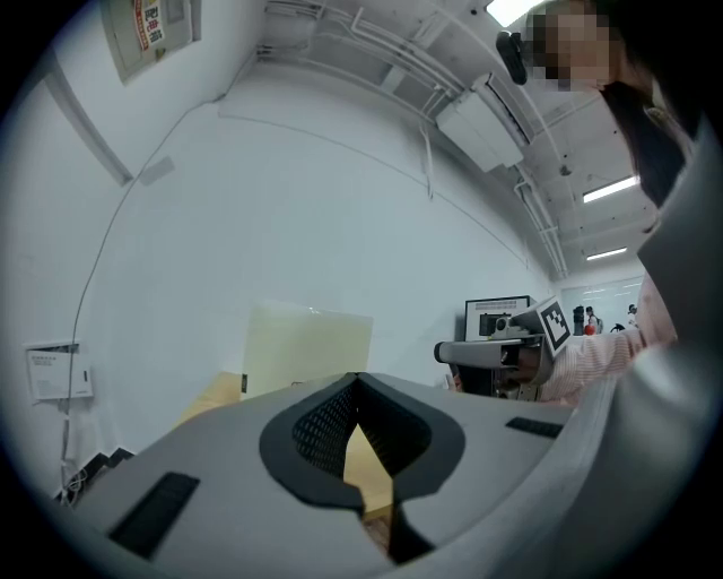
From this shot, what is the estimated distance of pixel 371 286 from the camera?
909mm

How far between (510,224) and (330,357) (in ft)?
11.412

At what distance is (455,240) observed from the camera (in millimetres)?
1343

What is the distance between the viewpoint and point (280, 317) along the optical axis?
11.30 inches

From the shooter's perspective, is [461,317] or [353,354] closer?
[353,354]

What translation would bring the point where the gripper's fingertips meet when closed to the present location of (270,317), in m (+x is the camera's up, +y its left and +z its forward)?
(0.003, 0.170, 0.170)

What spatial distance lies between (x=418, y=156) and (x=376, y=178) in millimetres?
719

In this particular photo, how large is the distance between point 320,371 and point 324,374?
0.012 m

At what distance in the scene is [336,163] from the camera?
927 mm

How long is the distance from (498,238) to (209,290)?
2872 mm

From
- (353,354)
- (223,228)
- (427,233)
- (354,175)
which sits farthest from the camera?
(427,233)

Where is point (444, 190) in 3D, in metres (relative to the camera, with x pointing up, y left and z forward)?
(0.949, -0.795, 1.411)

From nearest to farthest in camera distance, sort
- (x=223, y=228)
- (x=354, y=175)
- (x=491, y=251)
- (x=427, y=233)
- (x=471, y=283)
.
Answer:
(x=223, y=228) → (x=354, y=175) → (x=427, y=233) → (x=471, y=283) → (x=491, y=251)

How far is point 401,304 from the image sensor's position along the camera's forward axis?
981mm

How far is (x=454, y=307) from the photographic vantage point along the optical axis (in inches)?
47.49

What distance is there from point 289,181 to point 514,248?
3.172m

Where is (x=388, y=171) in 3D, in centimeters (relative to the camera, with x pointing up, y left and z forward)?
(87.5, -19.5, 111.0)

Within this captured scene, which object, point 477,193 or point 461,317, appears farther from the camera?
point 477,193

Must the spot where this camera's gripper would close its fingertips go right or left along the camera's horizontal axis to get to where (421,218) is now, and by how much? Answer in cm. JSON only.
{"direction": "right", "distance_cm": 44.0}

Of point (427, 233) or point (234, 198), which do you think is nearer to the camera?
point (234, 198)

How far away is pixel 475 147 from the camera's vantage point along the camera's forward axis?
4.505ft

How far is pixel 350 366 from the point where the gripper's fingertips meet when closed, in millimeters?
244

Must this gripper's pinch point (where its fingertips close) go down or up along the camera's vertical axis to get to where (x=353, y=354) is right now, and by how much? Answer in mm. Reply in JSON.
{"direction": "down", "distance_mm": 80}

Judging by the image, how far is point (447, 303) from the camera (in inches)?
46.12

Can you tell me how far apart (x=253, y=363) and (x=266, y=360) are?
0.023 metres

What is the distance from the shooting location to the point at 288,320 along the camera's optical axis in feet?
0.959

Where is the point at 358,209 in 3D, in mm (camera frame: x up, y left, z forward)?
(467, 18, 947)
